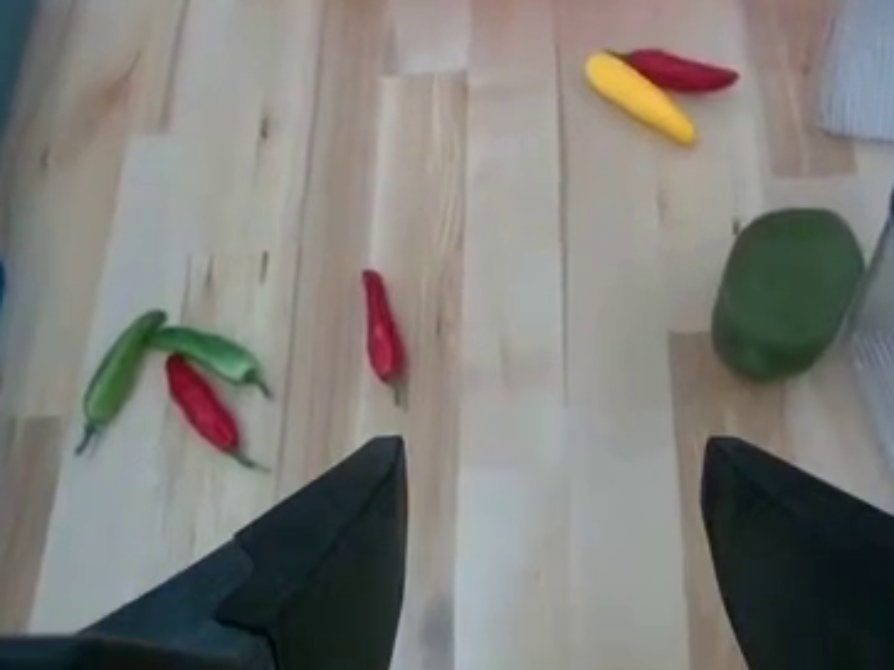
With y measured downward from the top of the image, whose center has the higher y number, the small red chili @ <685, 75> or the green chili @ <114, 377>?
the green chili
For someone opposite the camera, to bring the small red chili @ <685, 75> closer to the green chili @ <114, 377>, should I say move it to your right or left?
right
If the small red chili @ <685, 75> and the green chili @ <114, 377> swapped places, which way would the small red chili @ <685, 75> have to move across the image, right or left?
left
